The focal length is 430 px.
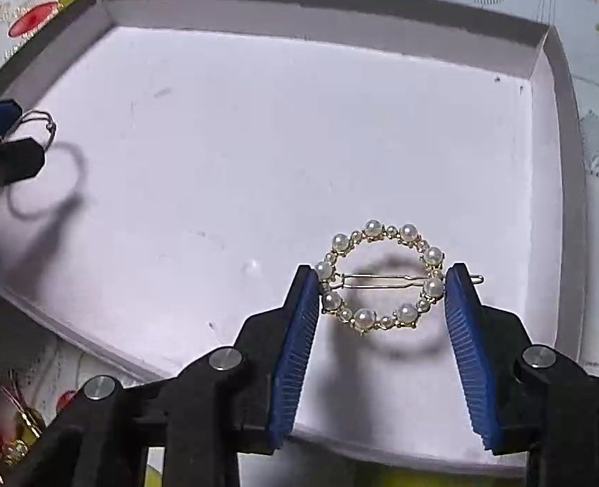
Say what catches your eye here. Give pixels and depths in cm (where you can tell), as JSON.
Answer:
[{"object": "bangle", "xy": [44, 118]}, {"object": "round pearl hair clip", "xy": [362, 317], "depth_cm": 12.9}]

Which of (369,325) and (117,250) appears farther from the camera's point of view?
(117,250)

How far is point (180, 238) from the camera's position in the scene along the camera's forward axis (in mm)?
168

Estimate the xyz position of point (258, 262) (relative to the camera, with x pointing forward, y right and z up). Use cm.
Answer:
(15.9, -1.5, -0.7)

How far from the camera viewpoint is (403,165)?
0.564 feet

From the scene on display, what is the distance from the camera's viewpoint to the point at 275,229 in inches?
6.50

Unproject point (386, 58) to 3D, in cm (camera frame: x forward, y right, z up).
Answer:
(20.3, 4.3, 9.5)

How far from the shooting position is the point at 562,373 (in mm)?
66

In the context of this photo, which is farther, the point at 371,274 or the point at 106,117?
the point at 106,117

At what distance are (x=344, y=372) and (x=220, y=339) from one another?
0.144 feet

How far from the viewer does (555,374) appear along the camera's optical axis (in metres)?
0.067

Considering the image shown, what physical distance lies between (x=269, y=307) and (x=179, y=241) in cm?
4.7

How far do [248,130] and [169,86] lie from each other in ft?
0.203

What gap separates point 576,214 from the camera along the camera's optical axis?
4.73 inches

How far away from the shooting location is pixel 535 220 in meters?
0.150

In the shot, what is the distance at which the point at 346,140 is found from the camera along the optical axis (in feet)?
0.598

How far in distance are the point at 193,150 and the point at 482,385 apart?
0.159 m

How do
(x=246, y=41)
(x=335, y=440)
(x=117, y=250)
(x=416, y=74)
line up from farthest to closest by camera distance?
(x=246, y=41) → (x=416, y=74) → (x=117, y=250) → (x=335, y=440)
